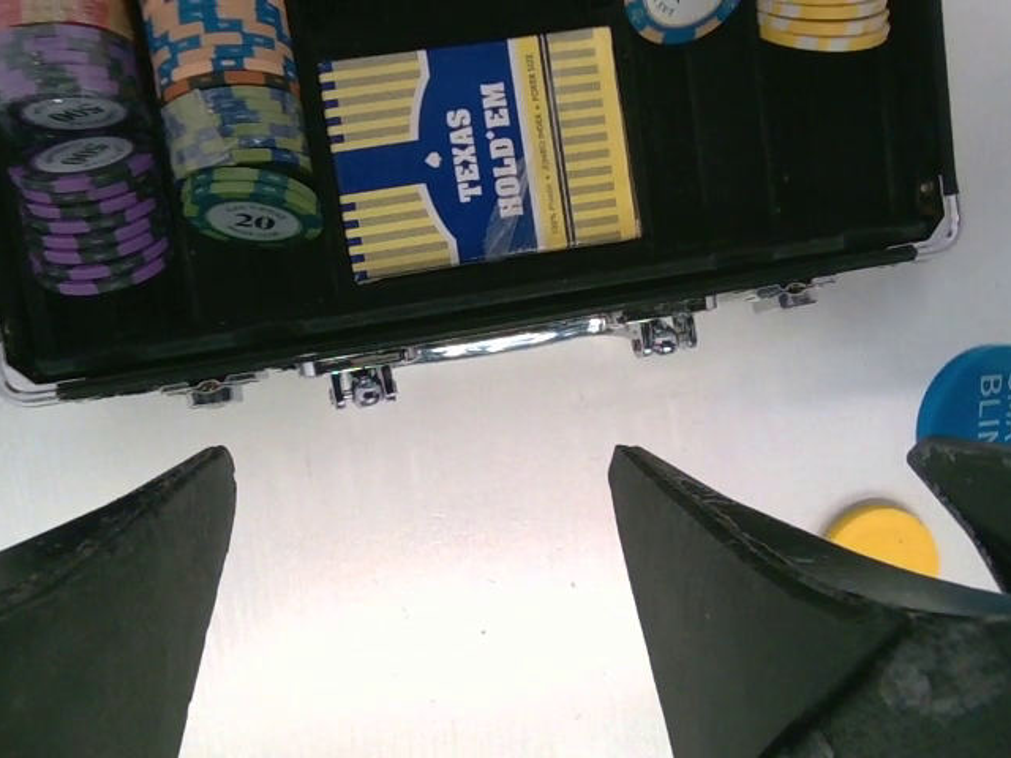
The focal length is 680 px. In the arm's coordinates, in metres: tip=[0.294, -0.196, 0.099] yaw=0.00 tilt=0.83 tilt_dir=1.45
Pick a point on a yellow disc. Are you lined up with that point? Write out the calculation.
Yellow disc: at (875, 529)
Going straight down, the gripper lands at: (392, 416)
Offset right in the picture ≈ 0.187 m
Offset up in the picture ≈ -0.047 m
Picture right, in the arm's axes = (cos(yaw), sin(yaw)) = (cos(0.00), sin(0.00)) = (1.000, 0.000)
Picture up, in the arm's axes = (-sin(yaw), cos(yaw)) = (0.000, 1.000)
Move = offset right · picture right + offset up · picture up = 0.187 · (1.000, 0.000) + (-0.047) · (0.000, 1.000) = (0.187, -0.047) m
Target = tip + move = (0.294, -0.196) + (0.187, -0.047) = (0.481, -0.243) m
Distance to move = √(0.187² + (-0.047)²) = 0.193 m
Lined up (within 0.02 m)? 0.193 ≥ 0.02, so no
